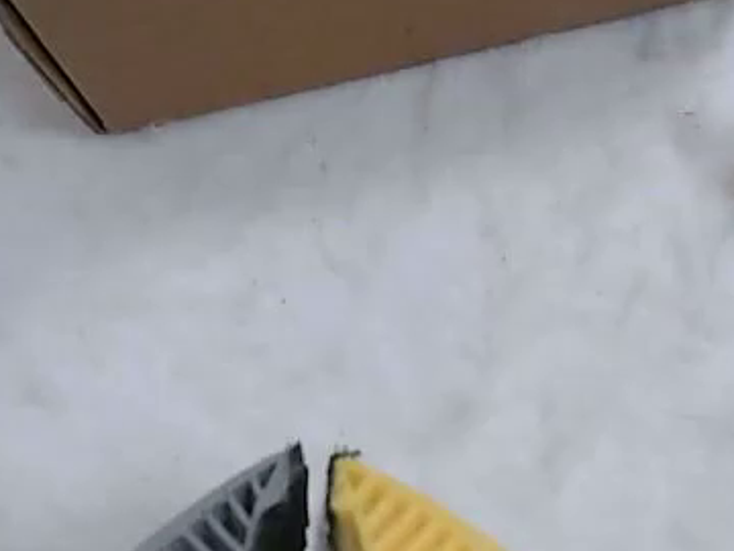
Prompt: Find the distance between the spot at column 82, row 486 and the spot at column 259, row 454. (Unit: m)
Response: 0.037 m

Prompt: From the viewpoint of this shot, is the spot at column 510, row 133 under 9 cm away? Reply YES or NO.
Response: NO

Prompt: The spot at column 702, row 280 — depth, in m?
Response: 0.182 m

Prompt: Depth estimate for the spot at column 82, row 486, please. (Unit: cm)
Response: 18.3 cm

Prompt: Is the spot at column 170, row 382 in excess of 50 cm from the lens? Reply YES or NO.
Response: NO

